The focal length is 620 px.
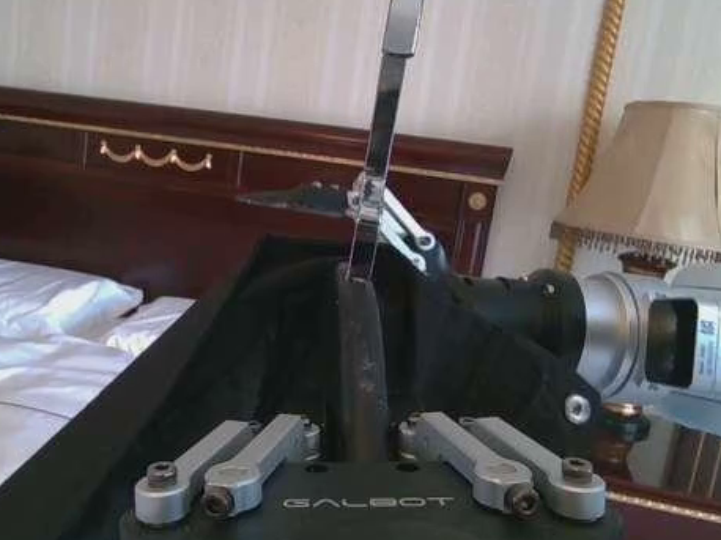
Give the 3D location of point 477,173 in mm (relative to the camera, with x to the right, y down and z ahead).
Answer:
(301, -248, 1623)

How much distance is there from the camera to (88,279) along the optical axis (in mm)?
1720

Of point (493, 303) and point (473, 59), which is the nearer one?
point (493, 303)

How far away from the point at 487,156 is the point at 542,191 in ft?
0.631

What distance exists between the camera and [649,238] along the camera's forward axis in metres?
1.278

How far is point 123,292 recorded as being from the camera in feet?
5.777

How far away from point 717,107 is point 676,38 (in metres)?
0.372

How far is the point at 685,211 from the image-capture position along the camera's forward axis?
1.279 meters

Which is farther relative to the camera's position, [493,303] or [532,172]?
[532,172]

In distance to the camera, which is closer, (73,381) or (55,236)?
(73,381)

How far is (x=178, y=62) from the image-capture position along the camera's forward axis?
1.766 meters

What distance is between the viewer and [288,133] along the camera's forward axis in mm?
1677

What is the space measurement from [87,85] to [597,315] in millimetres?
1843

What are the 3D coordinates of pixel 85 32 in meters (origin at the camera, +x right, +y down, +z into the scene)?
(-0.821, -0.712, 1.787)

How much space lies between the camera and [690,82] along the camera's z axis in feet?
5.224

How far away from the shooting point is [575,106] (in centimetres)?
164.3

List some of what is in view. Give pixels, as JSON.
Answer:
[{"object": "hook", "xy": [395, 21]}]

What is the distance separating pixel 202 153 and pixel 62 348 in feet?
2.447
